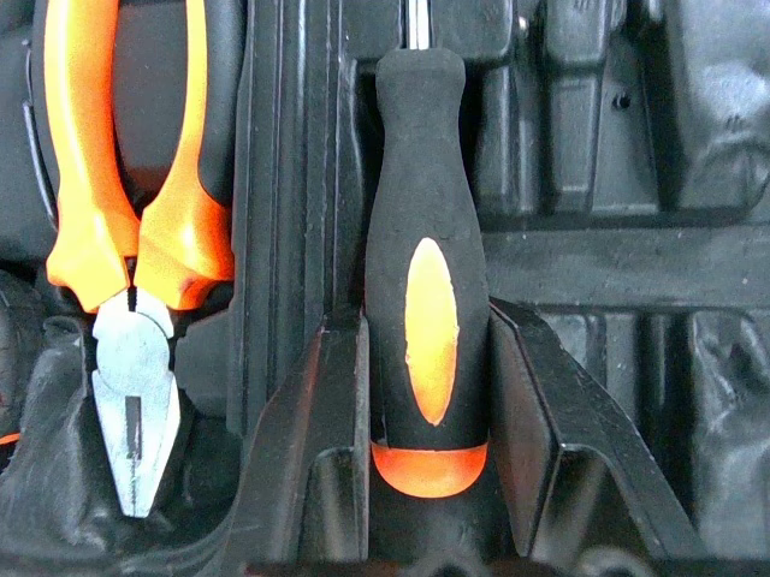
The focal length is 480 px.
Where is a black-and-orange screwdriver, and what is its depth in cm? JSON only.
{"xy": [428, 275], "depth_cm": 7.8}
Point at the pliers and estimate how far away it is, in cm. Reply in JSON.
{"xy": [125, 259], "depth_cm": 10.5}
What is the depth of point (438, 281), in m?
0.077
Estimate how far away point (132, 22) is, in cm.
10.9
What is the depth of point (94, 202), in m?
0.104
